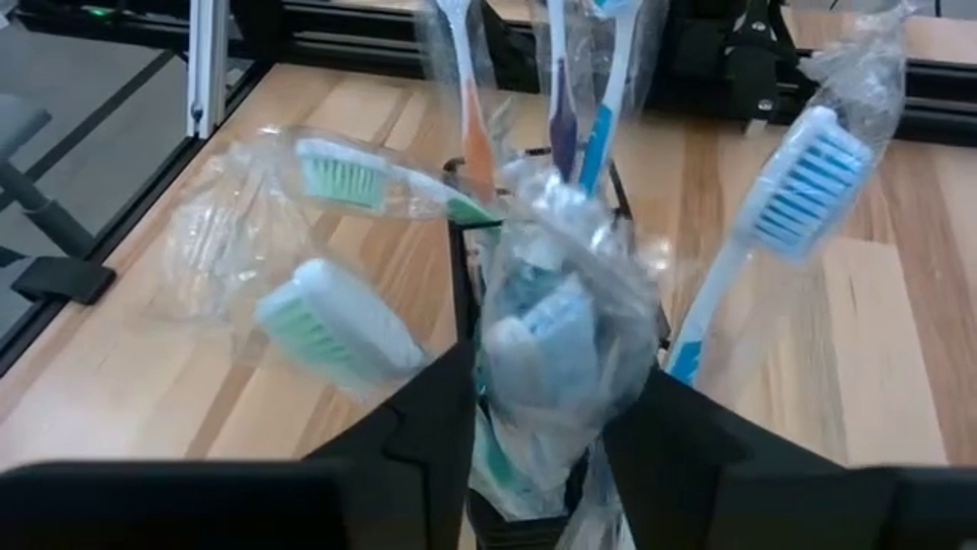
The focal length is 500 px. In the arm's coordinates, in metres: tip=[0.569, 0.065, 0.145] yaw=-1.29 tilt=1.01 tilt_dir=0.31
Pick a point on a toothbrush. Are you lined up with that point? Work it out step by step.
Toothbrush: at (812, 177)
Where the gripper would land if lowered straight down: (537, 360)
Gap right in the picture ≈ 0.054 m
Gap up in the picture ≈ 0.023 m
Picture right, in the arm's axes = (cos(yaw), sin(yaw)) = (cos(-1.29), sin(-1.29)) = (0.277, -0.961)
Picture up, in the arm's axes = (-sin(yaw), cos(yaw)) = (0.961, 0.277)
Move = gap right × picture right + gap up × picture up = 0.054 × (0.277, -0.961) + 0.023 × (0.961, 0.277) = (0.037, -0.046) m
New position = tip + move = (0.569, 0.065) + (0.037, -0.046) = (0.606, 0.019) m
Length of the move = √(0.037² + (-0.046)²) = 0.059 m
Lined up (within 0.02 m)? 0.059 ≥ 0.02, so no
